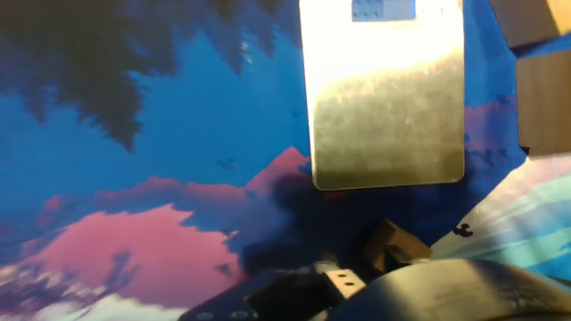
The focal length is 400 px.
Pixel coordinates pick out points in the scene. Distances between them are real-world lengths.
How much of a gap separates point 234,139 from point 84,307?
16.0cm

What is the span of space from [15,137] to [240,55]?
0.156m

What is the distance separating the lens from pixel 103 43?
0.849 ft

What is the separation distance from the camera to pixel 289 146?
0.278 meters

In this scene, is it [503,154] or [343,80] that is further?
[503,154]

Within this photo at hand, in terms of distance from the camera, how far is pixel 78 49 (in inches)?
10.16

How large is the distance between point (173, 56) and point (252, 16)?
0.190ft

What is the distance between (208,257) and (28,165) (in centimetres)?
13.4

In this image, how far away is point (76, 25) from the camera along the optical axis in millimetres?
256

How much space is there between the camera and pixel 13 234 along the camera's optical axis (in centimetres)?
27.5

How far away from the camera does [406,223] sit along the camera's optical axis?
0.293 m

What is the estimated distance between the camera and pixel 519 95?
0.284 metres

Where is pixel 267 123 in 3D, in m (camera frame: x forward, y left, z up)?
(0.275, 0.016, 0.026)

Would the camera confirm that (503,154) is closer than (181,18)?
No

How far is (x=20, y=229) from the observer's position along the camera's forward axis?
274 millimetres

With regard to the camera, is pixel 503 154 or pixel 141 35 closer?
pixel 141 35

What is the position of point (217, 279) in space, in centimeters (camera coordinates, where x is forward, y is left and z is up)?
(29.0, 5.3, -8.4)

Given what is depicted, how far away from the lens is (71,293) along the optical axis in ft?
0.934

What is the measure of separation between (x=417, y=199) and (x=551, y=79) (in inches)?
4.43

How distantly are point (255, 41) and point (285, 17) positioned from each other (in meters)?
0.025

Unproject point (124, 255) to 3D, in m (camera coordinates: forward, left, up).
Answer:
(0.282, 0.116, -0.065)
